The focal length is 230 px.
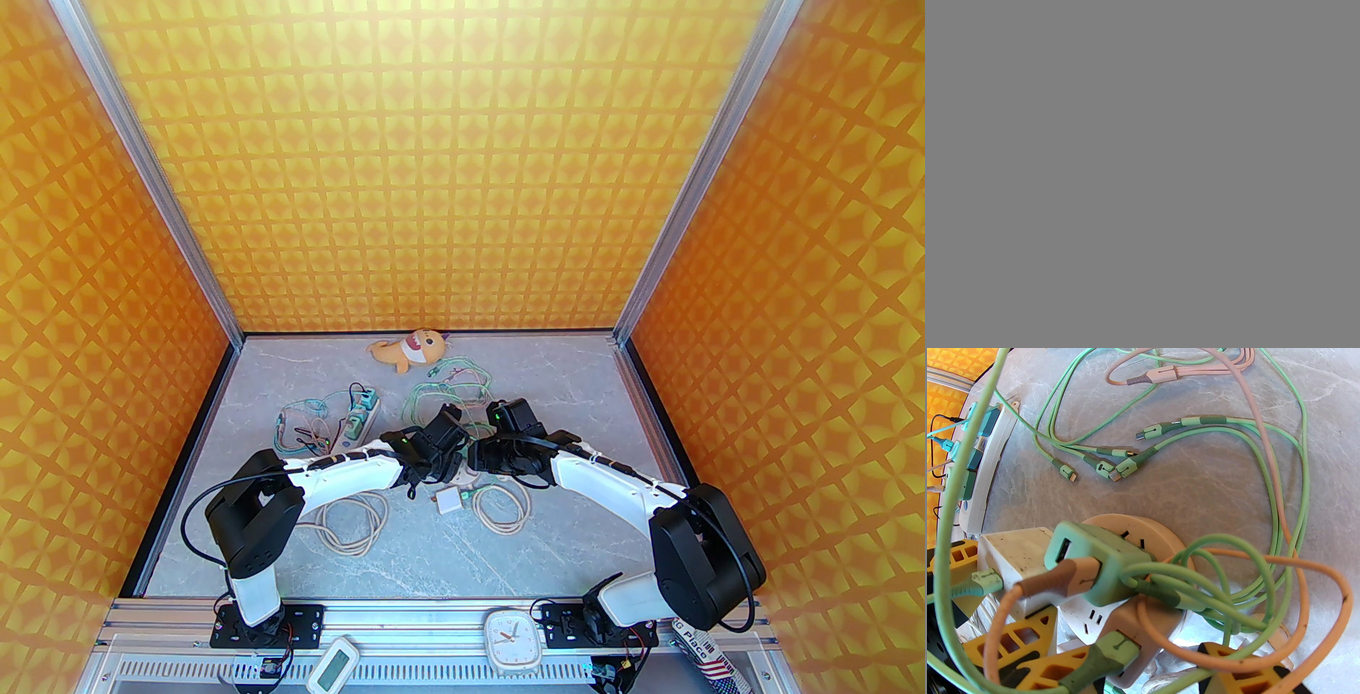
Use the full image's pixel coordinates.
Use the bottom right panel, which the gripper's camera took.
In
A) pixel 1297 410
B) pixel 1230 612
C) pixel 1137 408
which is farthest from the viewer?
pixel 1137 408

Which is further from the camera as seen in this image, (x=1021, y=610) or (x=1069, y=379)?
(x=1069, y=379)

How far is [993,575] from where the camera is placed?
0.096 meters

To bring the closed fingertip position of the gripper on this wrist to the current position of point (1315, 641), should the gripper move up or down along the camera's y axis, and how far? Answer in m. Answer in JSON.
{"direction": "down", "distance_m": 0.029}

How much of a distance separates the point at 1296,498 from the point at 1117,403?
0.163 m

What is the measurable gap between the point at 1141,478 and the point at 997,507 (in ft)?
0.677

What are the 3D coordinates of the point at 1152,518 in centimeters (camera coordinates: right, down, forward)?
(0.6, -1.0, 16.0)

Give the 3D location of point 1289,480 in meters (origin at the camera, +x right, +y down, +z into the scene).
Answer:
(0.095, -0.034, 0.123)

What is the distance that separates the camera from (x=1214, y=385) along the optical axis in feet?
0.465

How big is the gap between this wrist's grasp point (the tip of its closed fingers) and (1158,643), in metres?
0.013

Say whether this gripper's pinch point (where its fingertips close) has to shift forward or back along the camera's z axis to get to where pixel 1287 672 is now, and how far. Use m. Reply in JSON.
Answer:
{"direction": "back", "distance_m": 0.036}

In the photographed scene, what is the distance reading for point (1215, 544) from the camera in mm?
142

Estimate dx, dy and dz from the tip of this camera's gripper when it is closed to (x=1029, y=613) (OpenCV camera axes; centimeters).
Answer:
(-5.9, -0.9, 0.7)

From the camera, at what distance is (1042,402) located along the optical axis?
0.722ft

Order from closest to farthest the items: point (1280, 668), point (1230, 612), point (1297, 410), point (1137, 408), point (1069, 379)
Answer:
point (1280, 668) → point (1230, 612) → point (1297, 410) → point (1137, 408) → point (1069, 379)

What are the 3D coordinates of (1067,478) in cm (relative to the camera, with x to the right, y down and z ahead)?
(-6.8, -4.8, 18.9)

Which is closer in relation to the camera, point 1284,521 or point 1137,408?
point 1284,521

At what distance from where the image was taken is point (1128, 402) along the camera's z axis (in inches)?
6.74

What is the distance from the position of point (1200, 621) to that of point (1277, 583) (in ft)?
0.193

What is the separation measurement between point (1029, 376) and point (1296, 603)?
0.418m

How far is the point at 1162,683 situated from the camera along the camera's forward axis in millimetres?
132

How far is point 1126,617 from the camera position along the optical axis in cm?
8.4

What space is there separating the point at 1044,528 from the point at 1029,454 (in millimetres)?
132

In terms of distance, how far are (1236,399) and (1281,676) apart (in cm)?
17.1

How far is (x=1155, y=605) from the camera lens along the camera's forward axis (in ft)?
0.314

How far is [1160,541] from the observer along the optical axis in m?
0.129

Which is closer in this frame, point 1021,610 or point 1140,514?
point 1021,610
